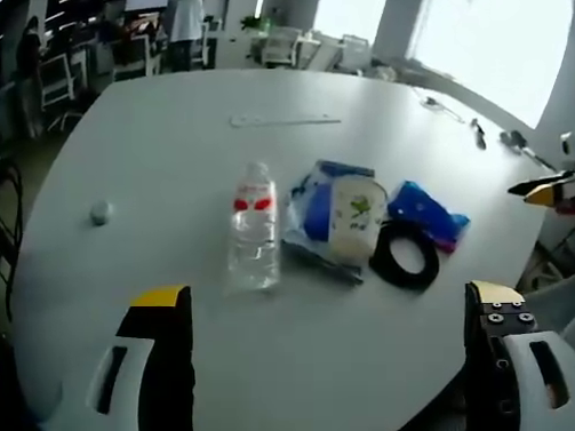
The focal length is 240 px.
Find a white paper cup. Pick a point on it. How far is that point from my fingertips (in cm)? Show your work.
Where the fingertips would meet: pixel (315, 278), depth ≈ 12.4 cm
White paper cup: pixel (359, 198), depth ≈ 26.9 cm
Ahead = object depth - fingertip depth = 26.9 - 12.4 = 14.5 cm
Right of the fingertips ≈ 4.6 cm
Down from the fingertips ≈ -3.6 cm
Total distance = √(ahead² + right² + down²) = √(14.5² + 4.6² + (-3.6)²) = 15.6 cm
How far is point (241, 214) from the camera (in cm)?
24.4
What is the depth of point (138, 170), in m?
0.32
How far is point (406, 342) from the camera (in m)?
0.21
